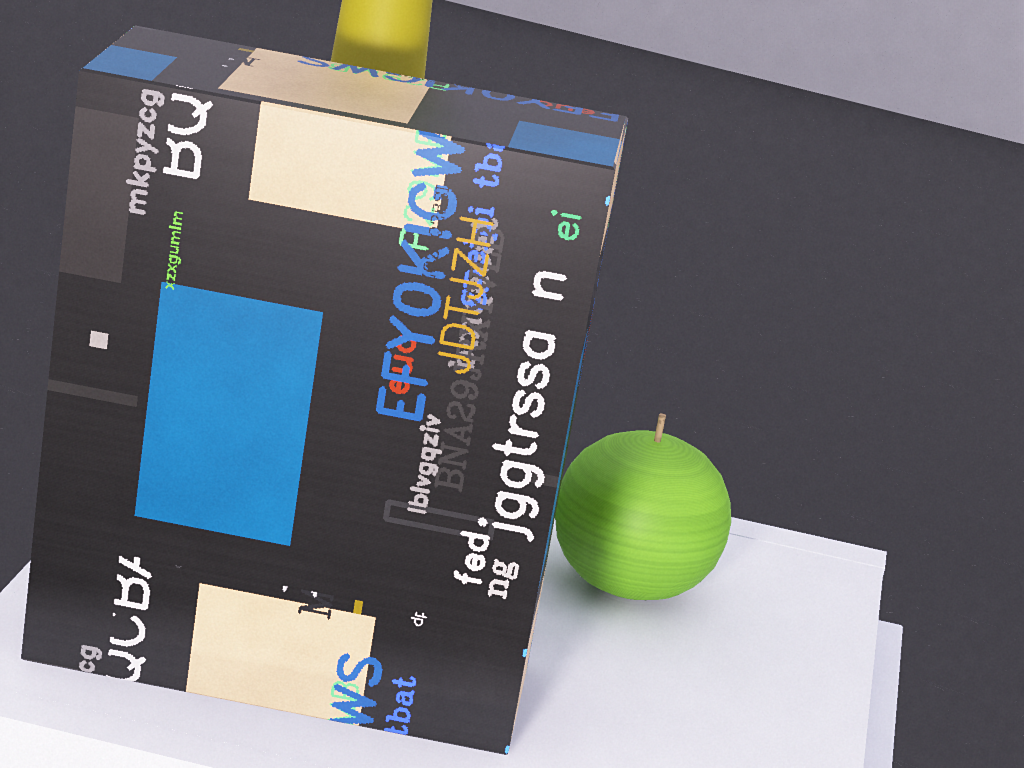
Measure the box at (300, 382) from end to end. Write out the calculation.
True size ≈ 20.2 cm
Edge pixels: (242, 702), (358, 67)
Apparent size = √((358 − 242)² + (702 − 67)²) = 646 px
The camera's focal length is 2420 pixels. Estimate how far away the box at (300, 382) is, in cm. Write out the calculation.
Distance from the camera = focal length × true size ÷ apparent size = 2420 × 20.2 ÷ 646 = 75.7 cm
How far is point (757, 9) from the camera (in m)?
4.328
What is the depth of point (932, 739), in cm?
209.8
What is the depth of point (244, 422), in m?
0.729
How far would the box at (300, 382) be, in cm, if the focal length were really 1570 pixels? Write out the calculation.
Distance from the camera = focal length × true size ÷ apparent size = 1570 × 20.2 ÷ 646 = 49.1 cm
